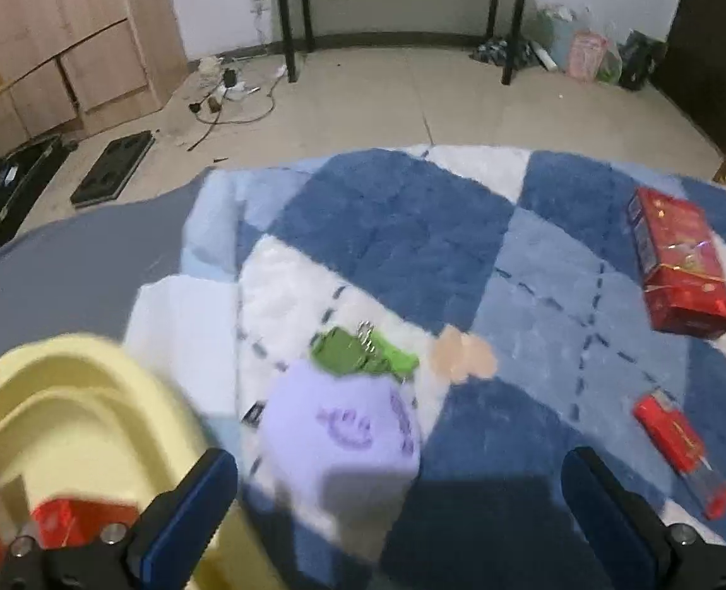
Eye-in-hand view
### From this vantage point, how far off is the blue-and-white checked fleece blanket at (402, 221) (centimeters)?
The camera sees the blue-and-white checked fleece blanket at (402, 221) at a depth of 20.2 centimeters.

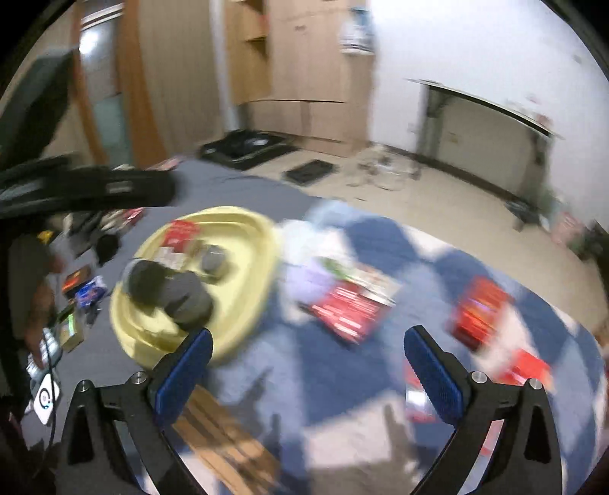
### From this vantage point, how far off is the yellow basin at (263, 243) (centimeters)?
The camera sees the yellow basin at (263, 243) at a depth of 31.8 centimeters.

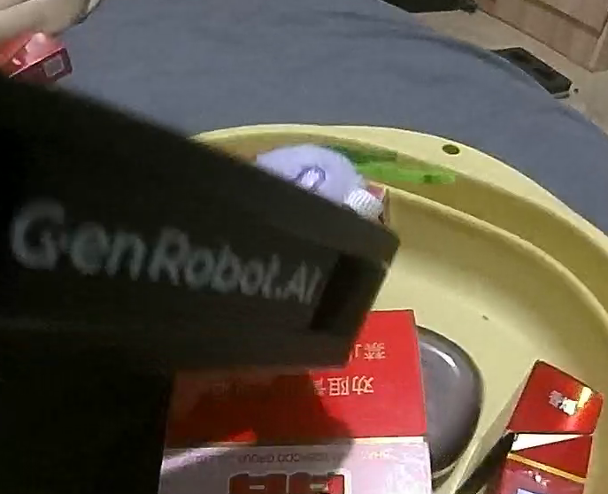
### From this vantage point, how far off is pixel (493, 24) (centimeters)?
The camera sees pixel (493, 24) at a depth of 153.7 centimeters.

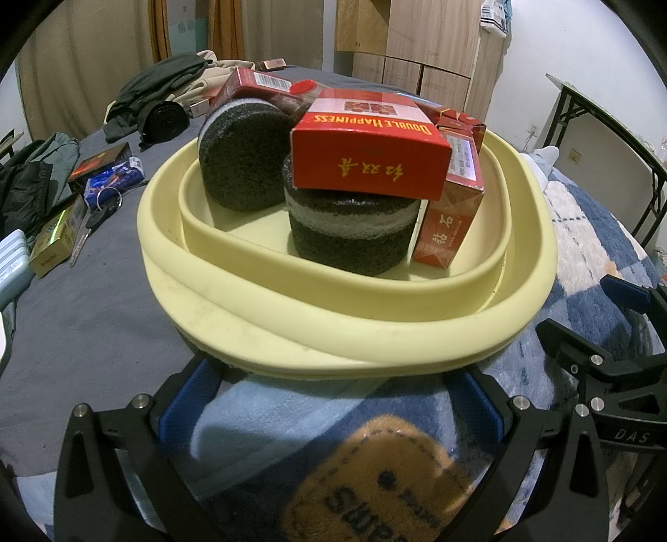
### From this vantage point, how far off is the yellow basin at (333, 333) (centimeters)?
The camera sees the yellow basin at (333, 333) at a depth of 6.5 centimeters.

